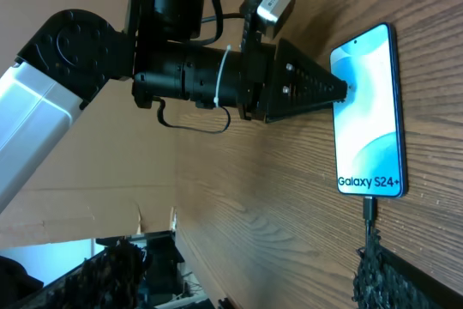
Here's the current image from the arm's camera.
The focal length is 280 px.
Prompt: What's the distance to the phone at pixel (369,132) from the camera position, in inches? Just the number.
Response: 10.4

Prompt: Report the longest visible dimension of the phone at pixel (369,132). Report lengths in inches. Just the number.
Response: 6.2

